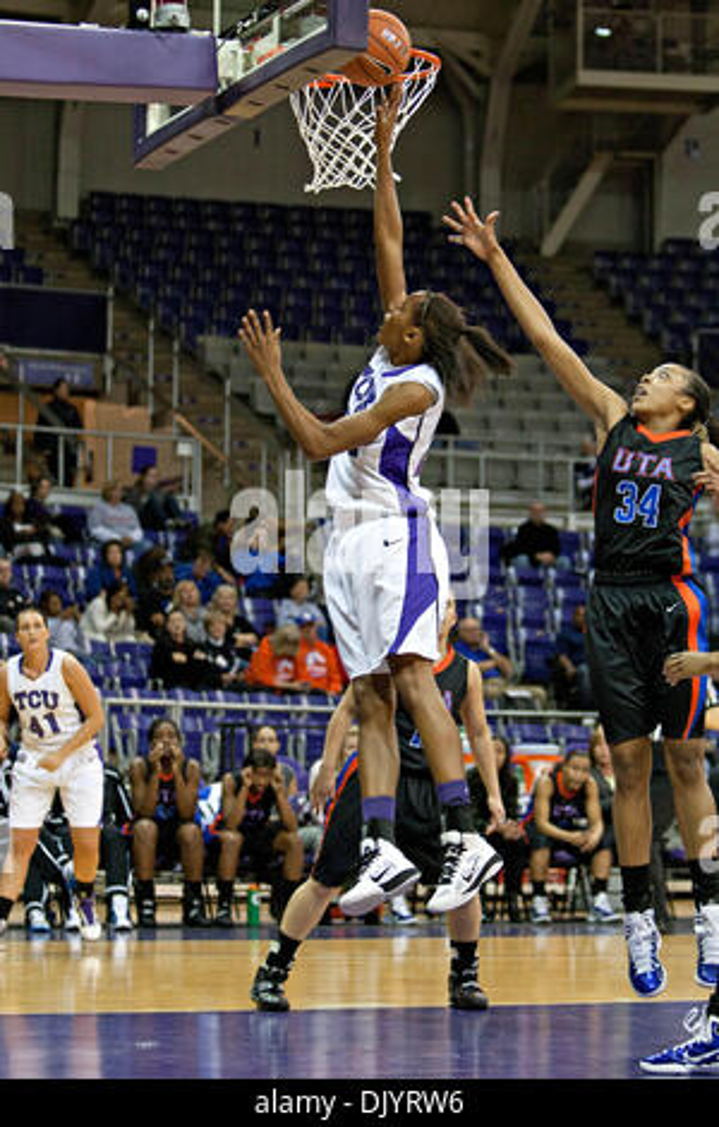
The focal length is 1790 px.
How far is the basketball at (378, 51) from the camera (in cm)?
706.6
